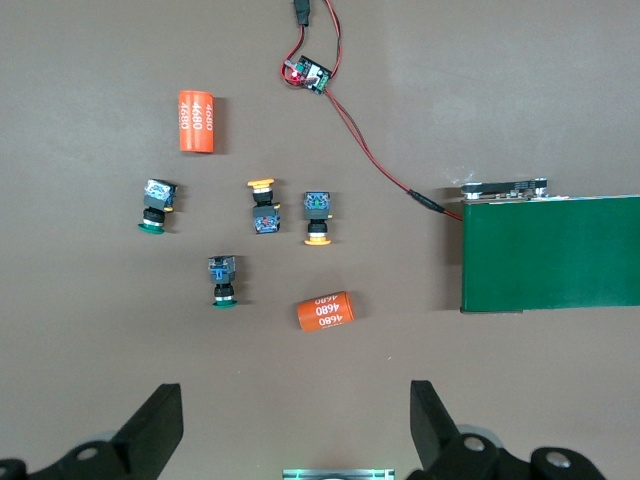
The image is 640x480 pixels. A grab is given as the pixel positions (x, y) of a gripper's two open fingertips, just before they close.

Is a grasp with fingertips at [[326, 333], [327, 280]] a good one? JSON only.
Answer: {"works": true}

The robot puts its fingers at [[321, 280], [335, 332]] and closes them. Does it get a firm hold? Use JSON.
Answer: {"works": true}

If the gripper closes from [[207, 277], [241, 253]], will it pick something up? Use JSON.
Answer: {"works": true}

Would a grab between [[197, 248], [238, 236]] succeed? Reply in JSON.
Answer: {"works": false, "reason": "misses"}

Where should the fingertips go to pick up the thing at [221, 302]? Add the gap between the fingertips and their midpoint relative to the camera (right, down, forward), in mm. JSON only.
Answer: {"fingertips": [[206, 277], [246, 275]], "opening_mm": 64, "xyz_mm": [-151, 50, 604]}

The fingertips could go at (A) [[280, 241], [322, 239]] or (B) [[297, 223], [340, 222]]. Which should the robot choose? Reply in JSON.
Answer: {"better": "B", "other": "finger_hits_object"}

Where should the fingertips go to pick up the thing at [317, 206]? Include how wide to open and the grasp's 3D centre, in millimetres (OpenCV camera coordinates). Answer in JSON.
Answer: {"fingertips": [[300, 217], [335, 217]], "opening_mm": 53, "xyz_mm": [-7, -40, 581]}

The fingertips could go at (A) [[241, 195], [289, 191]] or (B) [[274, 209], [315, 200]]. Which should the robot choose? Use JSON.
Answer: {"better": "A", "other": "finger_hits_object"}

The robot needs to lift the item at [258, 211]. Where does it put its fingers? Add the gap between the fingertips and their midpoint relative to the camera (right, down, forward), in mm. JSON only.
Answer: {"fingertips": [[249, 208], [287, 203]], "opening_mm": 58, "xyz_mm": [-82, -58, 581]}

